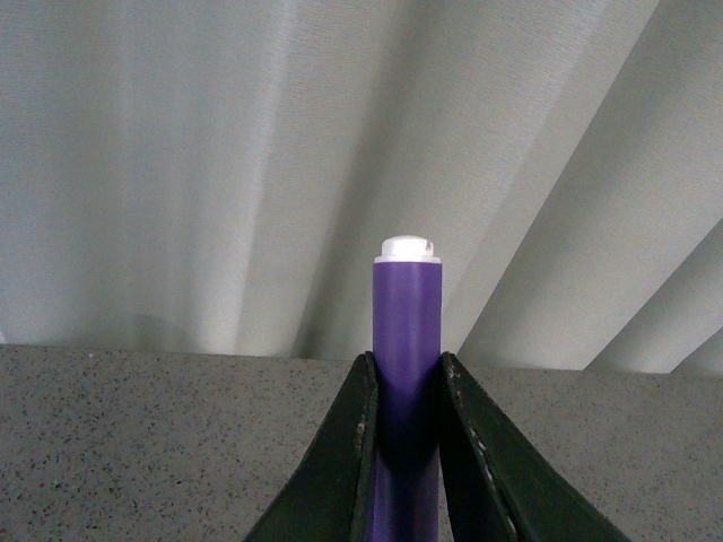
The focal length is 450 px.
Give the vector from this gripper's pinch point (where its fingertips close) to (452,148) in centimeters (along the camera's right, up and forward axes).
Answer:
(4.7, 10.0, 17.4)

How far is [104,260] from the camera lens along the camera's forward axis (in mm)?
305

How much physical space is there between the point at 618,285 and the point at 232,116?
338 millimetres

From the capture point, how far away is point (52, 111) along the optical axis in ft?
0.771

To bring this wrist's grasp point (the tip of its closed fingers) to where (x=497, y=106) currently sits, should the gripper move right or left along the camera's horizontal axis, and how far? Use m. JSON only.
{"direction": "right", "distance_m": 0.069}

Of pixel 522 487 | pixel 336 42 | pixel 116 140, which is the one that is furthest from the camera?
pixel 116 140

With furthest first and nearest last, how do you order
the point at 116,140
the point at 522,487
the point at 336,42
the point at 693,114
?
the point at 693,114
the point at 116,140
the point at 336,42
the point at 522,487

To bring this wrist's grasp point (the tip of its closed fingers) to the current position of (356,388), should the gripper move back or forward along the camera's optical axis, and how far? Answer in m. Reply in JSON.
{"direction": "back", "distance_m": 0.018}

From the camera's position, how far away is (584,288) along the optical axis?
38.9 cm

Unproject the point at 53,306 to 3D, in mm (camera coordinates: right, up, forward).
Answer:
(-211, -20, 307)

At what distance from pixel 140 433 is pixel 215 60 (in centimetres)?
22.5

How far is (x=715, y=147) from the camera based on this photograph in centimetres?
31.6

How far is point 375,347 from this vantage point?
0.310ft

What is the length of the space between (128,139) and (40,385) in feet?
0.554

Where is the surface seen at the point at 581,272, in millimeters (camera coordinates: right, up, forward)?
(186, 4, 380)

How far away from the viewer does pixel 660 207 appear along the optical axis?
34.2 centimetres

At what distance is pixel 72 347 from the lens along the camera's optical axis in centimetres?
33.1

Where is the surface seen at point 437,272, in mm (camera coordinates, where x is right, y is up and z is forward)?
(16, 1, 94)

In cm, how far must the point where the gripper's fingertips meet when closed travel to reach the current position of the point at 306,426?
24.1

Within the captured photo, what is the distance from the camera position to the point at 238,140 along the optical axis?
0.248 metres

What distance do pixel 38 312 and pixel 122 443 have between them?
0.367 feet

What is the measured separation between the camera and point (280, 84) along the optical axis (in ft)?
0.726

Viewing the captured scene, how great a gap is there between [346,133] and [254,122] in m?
0.054

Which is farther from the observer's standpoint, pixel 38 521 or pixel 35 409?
pixel 35 409

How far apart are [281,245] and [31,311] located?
0.580 feet

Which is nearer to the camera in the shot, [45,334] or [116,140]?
[116,140]
